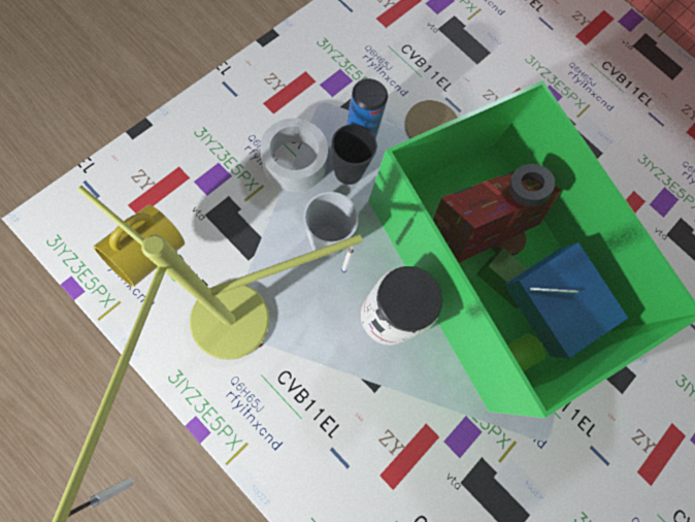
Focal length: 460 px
Operator: So how far away from us is the jar at <401, 305> in this picture (m)? No need to be exact. Use a full sentence.
Robot: Looking through the camera, the jar at <401, 305> is about 0.57 m away.
Operator: The mug at <131, 250> from the jar at <401, 305>, distance (m)? No need to be exact. Use a full sentence.
Robot: The distance separating the mug at <131, 250> and the jar at <401, 305> is roughly 0.33 m.
Operator: How far is the mug at <131, 250> from where the picture was taken (m)? No need to be exact. Use a full sentence.
Robot: The range from the camera to the mug at <131, 250> is 0.56 m.
Operator: How far off is point <472, 165> from whoever took this picture (m)? No need to be exact. Use a full sentence.
Robot: Along the camera's viewing axis, point <472, 165> is 0.80 m out.
Operator: What is the distance between the camera and point <316, 72> (m)? No need to be exact. Use a full sentence.
Robot: Point <316, 72> sits 0.82 m from the camera.
Operator: Along the viewing direction, how far away is the box at <487, 216> (m)? No need to be exact. Use a full sentence.
Robot: The box at <487, 216> has a depth from the camera of 0.63 m.
Operator: Guess how far point <521, 359> is from the lens. Measure in m. No need to be exact. Use a full sentence.
Robot: The distance from the camera to point <521, 359> is 0.67 m.
Operator: Are the camera and point <654, 304> separated by more than 1 m?
Robot: No.
